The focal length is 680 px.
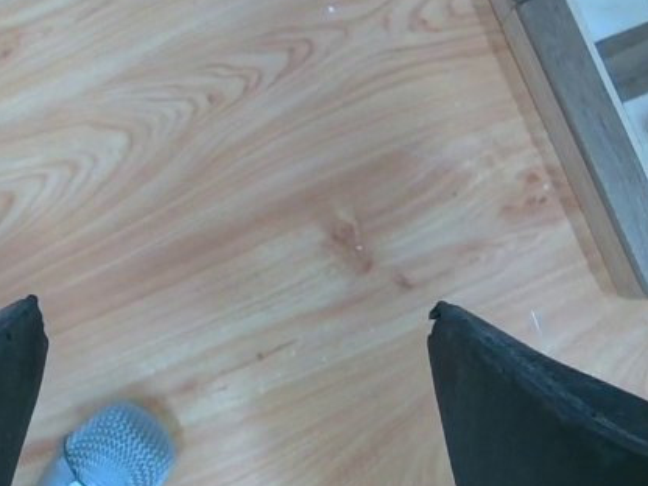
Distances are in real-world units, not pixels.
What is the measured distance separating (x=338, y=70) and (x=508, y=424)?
25.2 centimetres

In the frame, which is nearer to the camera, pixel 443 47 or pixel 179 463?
pixel 179 463

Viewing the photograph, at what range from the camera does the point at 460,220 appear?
12.99 inches

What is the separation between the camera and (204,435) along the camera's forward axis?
0.318 metres

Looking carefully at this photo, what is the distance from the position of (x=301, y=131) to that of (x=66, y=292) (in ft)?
0.462

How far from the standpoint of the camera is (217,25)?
335 millimetres

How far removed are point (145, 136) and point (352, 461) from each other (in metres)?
0.187

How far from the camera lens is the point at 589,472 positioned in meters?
0.087

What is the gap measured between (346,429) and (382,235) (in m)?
0.093

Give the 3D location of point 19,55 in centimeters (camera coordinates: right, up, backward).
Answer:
(-15.8, 9.7, -33.2)

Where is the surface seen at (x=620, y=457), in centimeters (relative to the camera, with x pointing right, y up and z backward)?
(3.3, -2.4, -8.1)

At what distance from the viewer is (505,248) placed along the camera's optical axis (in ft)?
1.081

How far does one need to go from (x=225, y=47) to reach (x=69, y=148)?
0.308 ft

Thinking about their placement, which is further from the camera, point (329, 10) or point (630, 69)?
point (329, 10)

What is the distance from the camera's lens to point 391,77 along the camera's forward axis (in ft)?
1.100

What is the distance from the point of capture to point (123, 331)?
1.054ft

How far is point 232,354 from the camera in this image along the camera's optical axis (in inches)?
12.67

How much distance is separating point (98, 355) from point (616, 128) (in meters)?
0.259

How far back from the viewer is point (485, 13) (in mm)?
339

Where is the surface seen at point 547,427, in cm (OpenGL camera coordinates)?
(3.1, -2.6, -9.8)
